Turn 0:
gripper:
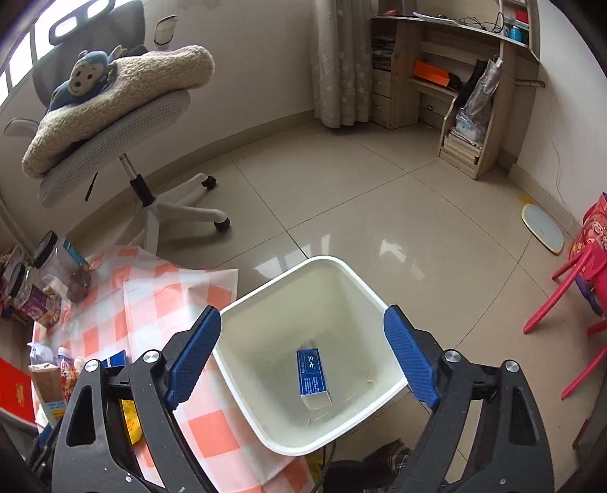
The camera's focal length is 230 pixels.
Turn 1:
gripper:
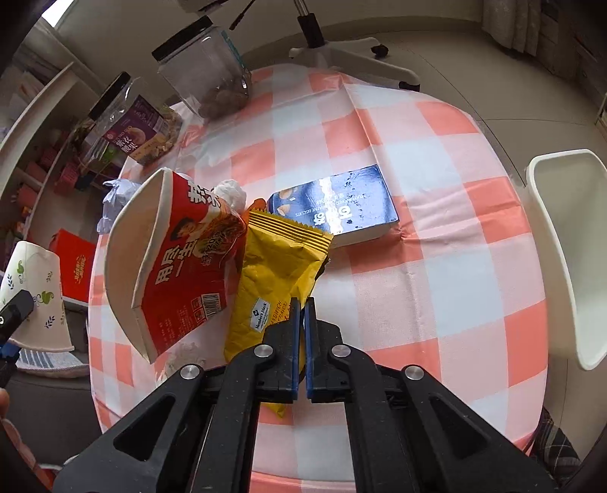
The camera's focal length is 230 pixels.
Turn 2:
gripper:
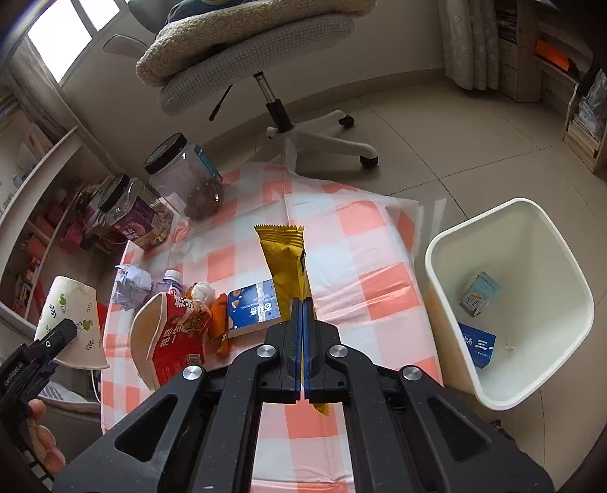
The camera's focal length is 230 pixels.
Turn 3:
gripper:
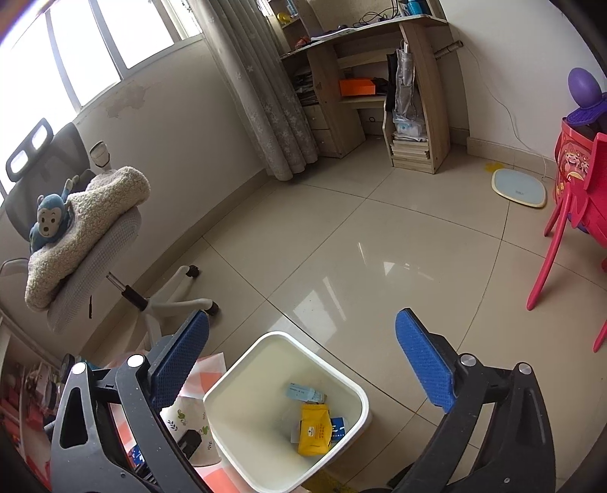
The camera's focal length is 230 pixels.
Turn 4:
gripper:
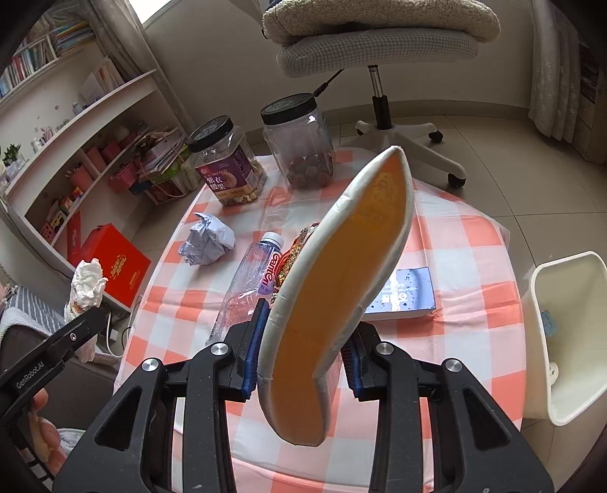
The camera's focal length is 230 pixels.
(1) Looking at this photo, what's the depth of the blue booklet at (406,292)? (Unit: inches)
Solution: That's 9.0 in.
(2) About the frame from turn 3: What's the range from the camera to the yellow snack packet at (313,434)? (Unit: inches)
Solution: 13.9 in.
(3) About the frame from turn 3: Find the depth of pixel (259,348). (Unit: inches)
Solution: Roughly 14.4 in.
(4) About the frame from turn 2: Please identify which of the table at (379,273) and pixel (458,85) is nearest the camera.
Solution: Pretty sure it's the table at (379,273).
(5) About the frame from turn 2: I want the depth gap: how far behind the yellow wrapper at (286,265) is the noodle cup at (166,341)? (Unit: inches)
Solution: by 3.4 in
